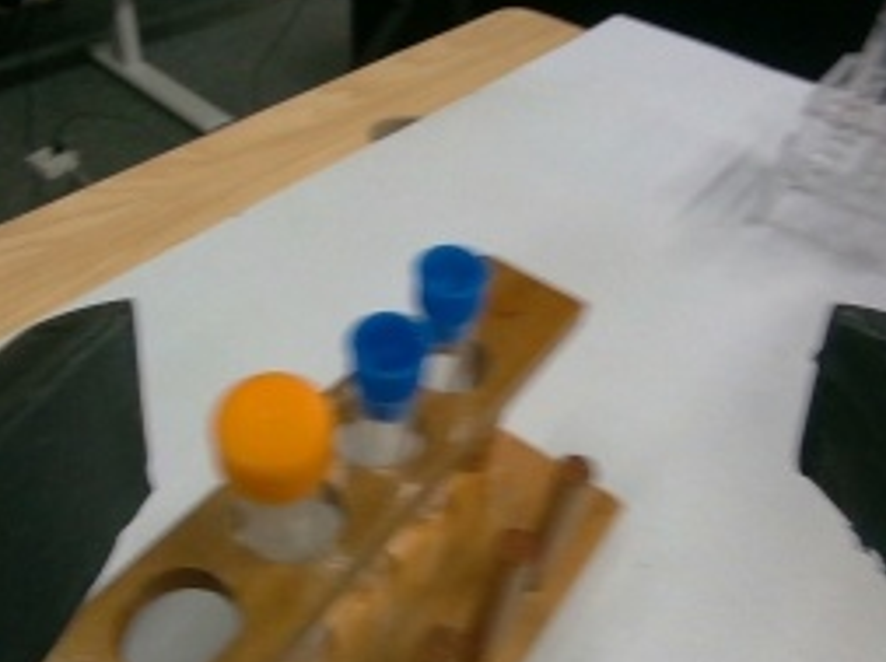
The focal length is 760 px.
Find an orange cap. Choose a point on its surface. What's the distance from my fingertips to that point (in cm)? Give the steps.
Where the fingertips would meet: pixel (467, 363), depth ≈ 11.4 cm
Orange cap: pixel (274, 422), depth ≈ 12.8 cm
Ahead = object depth - fingertip depth = 12.8 - 11.4 = 1.4 cm
Right of the fingertips ≈ -3.1 cm
Down from the fingertips ≈ 1.1 cm
Distance = sqrt(ahead^2 + right^2 + down^2) = sqrt(1.4^2 + (-3.1)^2 + 1.1^2) = 3.6 cm
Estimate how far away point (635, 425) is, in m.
0.299
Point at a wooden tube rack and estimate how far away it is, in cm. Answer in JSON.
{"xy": [432, 597], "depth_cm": 22.4}
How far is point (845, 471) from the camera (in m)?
0.080
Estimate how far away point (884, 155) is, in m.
0.364
